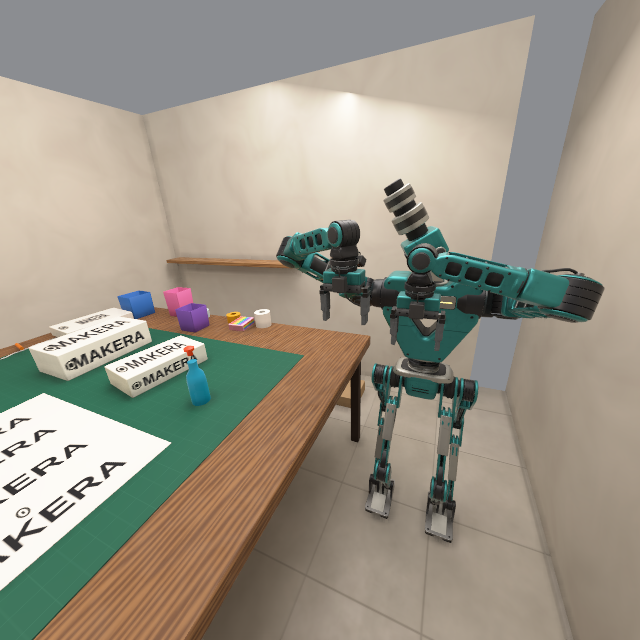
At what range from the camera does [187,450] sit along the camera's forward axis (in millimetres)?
860

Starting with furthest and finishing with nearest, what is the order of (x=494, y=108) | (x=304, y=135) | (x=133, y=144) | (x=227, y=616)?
(x=133, y=144)
(x=304, y=135)
(x=494, y=108)
(x=227, y=616)

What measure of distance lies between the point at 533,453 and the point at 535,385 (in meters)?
0.357

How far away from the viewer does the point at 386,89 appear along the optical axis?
1.684 metres

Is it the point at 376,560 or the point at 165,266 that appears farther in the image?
the point at 165,266

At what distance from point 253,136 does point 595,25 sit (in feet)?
6.464

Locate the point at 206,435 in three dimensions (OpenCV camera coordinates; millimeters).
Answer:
(-368, 375, 914)

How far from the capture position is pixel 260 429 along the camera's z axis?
93.3 cm

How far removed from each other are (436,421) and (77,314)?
9.056 ft

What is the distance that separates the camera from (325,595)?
1.090 m

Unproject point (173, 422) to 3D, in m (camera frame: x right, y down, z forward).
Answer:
(-0.509, 0.356, 0.978)

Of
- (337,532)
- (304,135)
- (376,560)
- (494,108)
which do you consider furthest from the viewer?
(304,135)

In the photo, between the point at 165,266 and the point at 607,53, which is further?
the point at 165,266

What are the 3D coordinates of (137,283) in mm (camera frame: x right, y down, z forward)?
(-1654, -331, 2552)

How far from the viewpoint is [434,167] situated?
172.9cm

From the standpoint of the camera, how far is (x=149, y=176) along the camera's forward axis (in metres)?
2.545

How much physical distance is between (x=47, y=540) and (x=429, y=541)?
1.347 metres

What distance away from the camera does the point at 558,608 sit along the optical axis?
1025mm

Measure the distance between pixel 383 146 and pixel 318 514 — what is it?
7.023 ft

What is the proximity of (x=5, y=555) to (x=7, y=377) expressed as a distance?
1.078m

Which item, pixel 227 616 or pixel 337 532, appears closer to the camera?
pixel 227 616

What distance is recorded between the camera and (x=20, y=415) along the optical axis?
1.048 metres

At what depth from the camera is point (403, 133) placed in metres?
1.729
